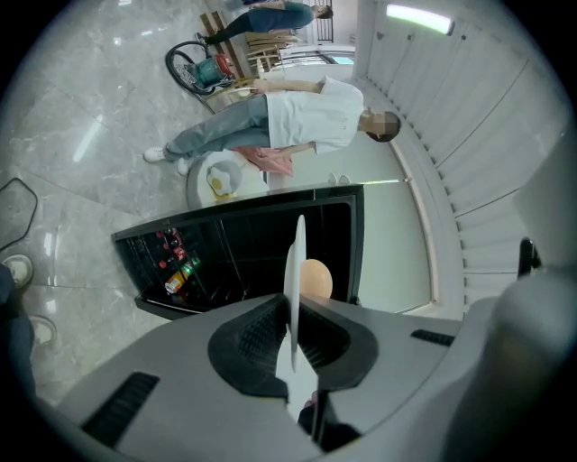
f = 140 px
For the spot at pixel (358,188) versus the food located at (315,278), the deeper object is the spot at pixel (358,188).
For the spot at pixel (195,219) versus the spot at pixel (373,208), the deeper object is the spot at pixel (373,208).
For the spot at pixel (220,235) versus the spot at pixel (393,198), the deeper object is the spot at pixel (393,198).
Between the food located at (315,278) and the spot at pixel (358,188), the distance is 210 mm.
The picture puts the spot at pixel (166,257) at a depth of 483 mm.
